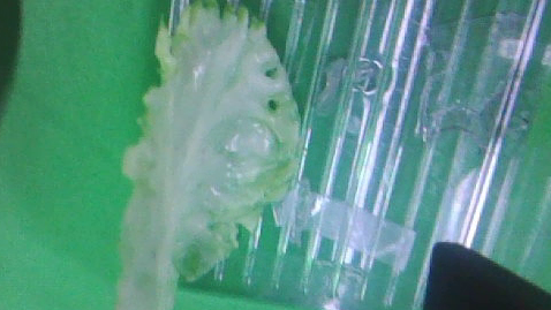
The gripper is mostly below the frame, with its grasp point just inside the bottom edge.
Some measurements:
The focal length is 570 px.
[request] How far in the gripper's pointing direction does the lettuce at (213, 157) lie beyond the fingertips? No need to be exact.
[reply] 0.08 metres
